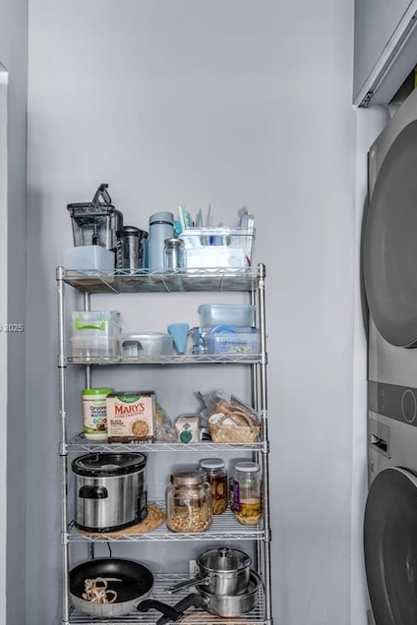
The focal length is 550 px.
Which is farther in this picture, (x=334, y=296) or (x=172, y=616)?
(x=334, y=296)

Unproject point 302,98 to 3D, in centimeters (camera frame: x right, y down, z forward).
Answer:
(34, -76, 200)

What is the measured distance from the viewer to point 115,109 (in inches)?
79.2

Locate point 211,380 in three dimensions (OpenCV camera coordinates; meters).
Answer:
(0.01, 0.24, 1.96)

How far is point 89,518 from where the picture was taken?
5.31ft

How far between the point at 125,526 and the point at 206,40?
168 cm

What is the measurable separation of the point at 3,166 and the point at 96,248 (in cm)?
44

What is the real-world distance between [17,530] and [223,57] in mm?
1807

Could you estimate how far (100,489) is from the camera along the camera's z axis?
1.60m

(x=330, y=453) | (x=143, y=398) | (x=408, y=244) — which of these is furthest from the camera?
(x=330, y=453)

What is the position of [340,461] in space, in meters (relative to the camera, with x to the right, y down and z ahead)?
(0.47, 0.53, 1.95)

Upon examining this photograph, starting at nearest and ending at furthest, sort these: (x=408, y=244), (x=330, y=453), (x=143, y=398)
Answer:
(x=408, y=244) < (x=143, y=398) < (x=330, y=453)

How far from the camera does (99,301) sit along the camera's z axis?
6.52ft

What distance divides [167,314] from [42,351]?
0.47m

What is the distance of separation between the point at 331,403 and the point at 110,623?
1.01 meters

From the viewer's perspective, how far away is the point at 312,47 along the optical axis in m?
2.01

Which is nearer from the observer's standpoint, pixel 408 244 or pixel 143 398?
pixel 408 244

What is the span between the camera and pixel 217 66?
2.02 metres

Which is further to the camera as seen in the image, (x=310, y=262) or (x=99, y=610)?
(x=310, y=262)

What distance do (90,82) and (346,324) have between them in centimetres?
126

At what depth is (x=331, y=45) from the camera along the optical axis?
79.0 inches

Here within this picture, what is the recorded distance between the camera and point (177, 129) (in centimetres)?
201

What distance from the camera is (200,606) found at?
1.68 m
